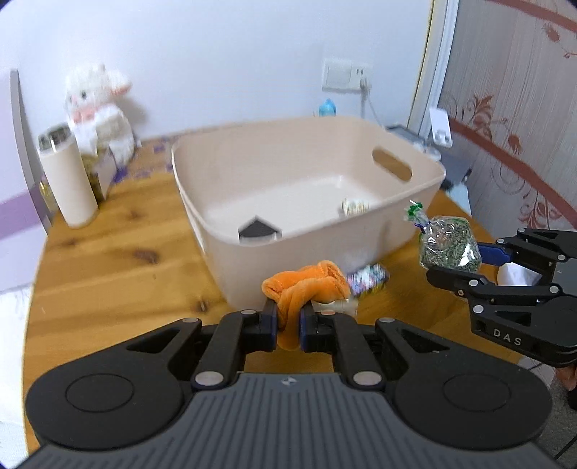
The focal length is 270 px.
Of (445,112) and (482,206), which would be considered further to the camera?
(482,206)

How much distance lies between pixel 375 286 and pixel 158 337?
0.240m

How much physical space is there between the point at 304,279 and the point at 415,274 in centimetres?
23.5

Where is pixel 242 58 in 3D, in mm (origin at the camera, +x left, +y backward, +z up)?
(112, -526, 416)

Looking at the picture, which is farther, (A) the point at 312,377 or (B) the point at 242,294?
(B) the point at 242,294

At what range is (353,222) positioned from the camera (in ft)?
0.685

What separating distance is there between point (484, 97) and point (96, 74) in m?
1.025

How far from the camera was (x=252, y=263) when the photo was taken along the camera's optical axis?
18.9 centimetres

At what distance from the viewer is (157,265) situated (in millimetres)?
295

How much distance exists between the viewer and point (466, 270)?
0.172 metres

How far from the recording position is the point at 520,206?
592 mm

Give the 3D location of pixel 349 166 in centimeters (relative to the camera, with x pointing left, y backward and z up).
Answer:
(-10.0, -43.4, 11.6)

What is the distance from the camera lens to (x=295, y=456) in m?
0.036

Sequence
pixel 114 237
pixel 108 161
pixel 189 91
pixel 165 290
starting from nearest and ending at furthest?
pixel 165 290 < pixel 114 237 < pixel 108 161 < pixel 189 91

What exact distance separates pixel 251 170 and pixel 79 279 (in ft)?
0.915

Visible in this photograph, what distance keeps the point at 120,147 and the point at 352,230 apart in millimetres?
476

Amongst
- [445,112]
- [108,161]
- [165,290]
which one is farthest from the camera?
[445,112]

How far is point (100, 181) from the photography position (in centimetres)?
35.9

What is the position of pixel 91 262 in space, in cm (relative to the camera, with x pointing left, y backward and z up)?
(26.3, -28.4, -3.5)

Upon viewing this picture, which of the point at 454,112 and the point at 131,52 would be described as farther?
the point at 454,112

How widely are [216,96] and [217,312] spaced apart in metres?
0.526

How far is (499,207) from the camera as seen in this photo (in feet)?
2.202

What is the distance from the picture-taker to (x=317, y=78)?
2.091 ft
